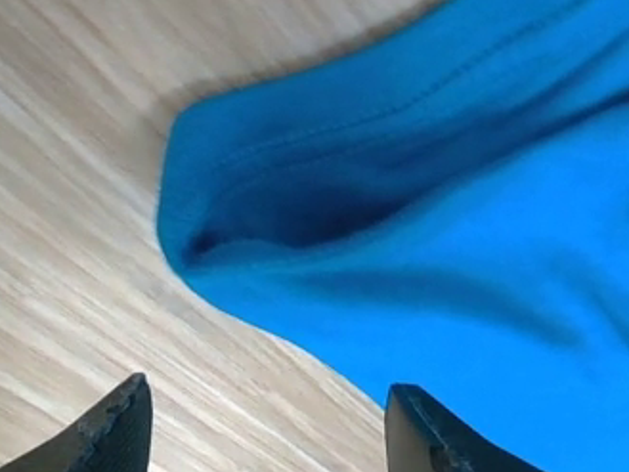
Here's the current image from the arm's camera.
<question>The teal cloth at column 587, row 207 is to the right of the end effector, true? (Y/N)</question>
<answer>Y.</answer>
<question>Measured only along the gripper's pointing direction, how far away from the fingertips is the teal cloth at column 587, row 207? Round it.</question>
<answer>5 cm.</answer>
